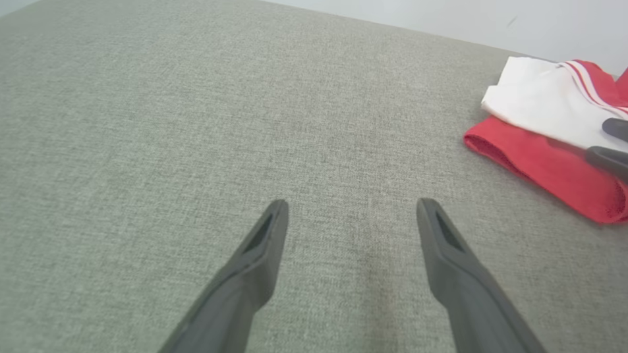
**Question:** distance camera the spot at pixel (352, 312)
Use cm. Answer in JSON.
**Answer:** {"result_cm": 12.5}

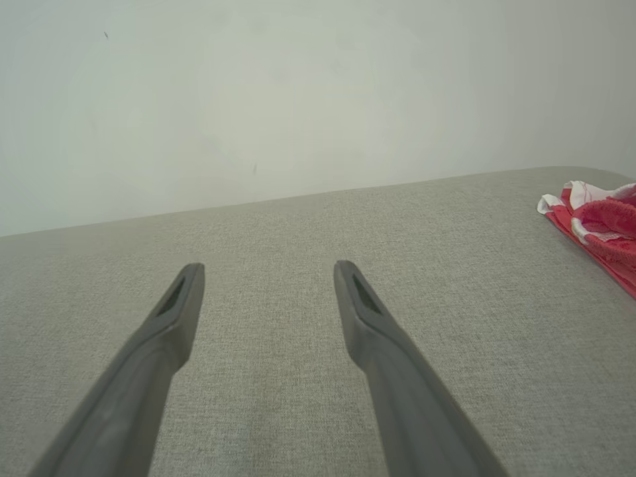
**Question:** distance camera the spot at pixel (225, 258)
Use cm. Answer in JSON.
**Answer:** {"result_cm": 30.5}

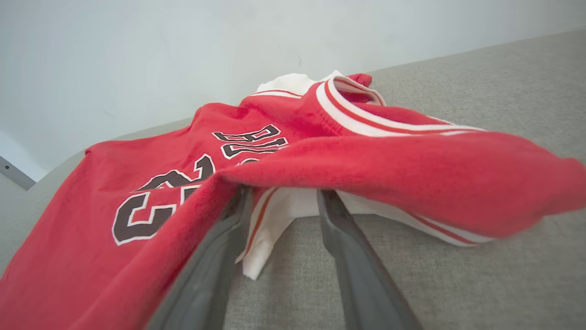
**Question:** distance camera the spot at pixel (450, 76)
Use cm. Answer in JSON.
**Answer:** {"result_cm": 22.3}

